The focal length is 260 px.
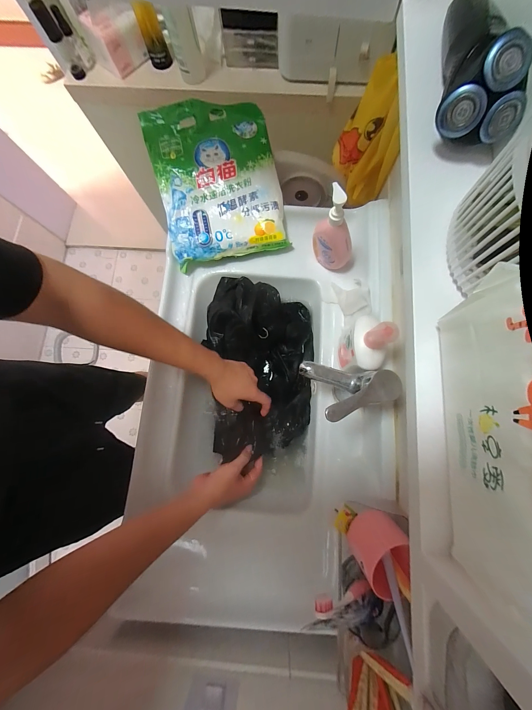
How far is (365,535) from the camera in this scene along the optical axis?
358mm

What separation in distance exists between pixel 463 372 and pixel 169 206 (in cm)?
61.0

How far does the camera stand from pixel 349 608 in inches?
12.33

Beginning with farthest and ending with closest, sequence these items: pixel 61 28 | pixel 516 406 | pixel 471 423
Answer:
1. pixel 61 28
2. pixel 471 423
3. pixel 516 406

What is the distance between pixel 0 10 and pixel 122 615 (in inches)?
109.69

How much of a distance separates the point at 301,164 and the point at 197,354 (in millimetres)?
507

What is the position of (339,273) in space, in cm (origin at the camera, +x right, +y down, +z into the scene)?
(17.0, -18.6, 57.2)

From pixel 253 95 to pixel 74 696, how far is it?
3.723 feet

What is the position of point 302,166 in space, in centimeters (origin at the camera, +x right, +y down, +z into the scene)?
(8.7, -44.3, 58.5)

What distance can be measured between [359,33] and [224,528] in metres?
1.065

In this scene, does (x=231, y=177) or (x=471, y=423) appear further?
(x=231, y=177)

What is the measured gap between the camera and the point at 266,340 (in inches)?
22.78

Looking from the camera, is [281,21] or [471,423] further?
[281,21]

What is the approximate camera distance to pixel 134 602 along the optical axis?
0.462 meters

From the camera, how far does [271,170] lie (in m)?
0.543

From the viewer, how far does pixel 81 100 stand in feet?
2.163

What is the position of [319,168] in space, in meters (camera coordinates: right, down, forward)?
(0.127, -0.441, 0.585)

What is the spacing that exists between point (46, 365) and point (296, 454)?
58.5 centimetres

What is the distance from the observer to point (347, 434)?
0.531 m

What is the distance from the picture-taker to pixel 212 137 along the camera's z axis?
0.532m

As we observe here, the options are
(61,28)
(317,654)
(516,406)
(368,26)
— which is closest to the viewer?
(516,406)

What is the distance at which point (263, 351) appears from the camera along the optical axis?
0.587 m

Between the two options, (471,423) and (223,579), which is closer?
(471,423)
